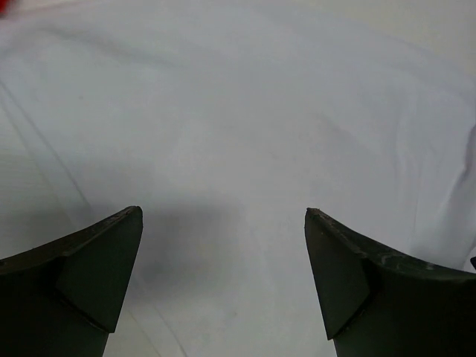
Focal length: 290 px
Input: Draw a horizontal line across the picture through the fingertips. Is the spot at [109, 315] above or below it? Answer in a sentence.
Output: In the picture, the spot at [109, 315] is below the fingertips.
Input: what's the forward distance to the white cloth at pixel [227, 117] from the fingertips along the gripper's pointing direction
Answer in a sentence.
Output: To be level with the white cloth at pixel [227, 117], the gripper must still advance 110 millimetres.
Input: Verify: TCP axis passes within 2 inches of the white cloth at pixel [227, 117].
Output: yes
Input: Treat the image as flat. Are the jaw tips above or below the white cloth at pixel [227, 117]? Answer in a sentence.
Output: The jaw tips appear below the white cloth at pixel [227, 117] in the image.
